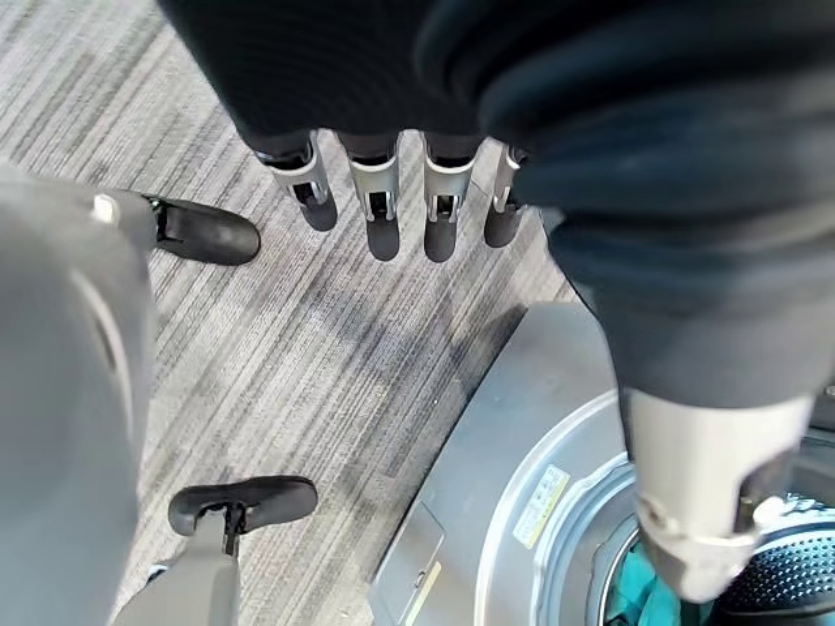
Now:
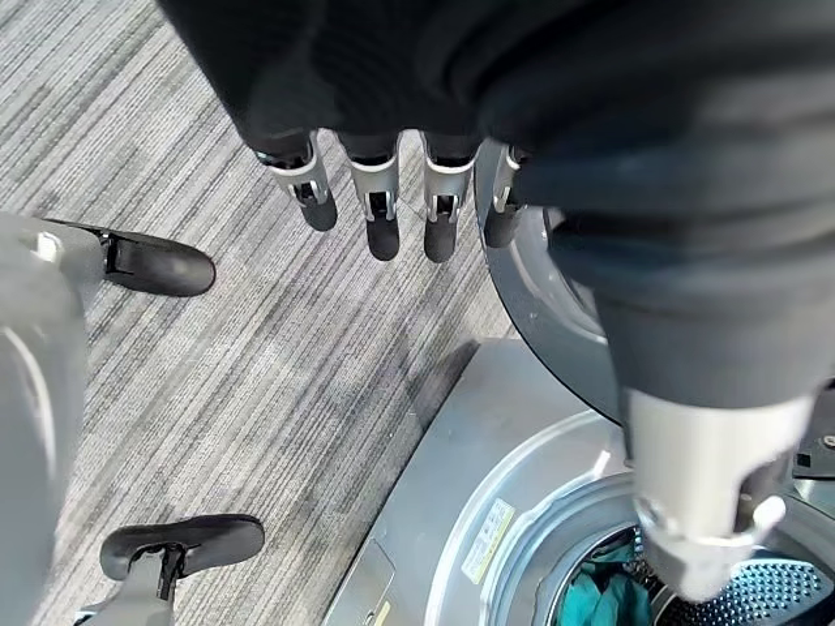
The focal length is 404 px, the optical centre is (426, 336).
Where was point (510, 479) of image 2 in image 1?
[564, 445]
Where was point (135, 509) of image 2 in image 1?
[197, 470]
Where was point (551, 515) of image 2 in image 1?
[610, 482]
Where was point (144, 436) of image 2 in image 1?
[201, 401]
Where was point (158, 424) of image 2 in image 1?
[214, 390]
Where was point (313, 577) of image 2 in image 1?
[364, 536]
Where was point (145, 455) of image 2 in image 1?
[204, 420]
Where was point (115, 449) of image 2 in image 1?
[176, 413]
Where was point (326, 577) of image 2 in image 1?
[376, 536]
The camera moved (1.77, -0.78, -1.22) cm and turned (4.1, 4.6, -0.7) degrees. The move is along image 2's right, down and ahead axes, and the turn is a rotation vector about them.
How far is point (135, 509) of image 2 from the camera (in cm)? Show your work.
In image 1: (197, 470)
Lens distortion: small
Without the rotation = (197, 470) rotated by (-4.1, -4.6, 0.7) degrees = (143, 508)
Disparity in x = 143 - 135 = 8 px, too small to triangulate
Estimated depth ≈ 49.1 cm
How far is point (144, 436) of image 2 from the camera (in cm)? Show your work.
In image 1: (201, 401)
Lens distortion: small
Without the rotation = (201, 401) rotated by (-4.1, -4.6, 0.7) degrees = (152, 432)
Disparity in x = 152 - 144 = 8 px, too small to triangulate
Estimated depth ≈ 49.5 cm
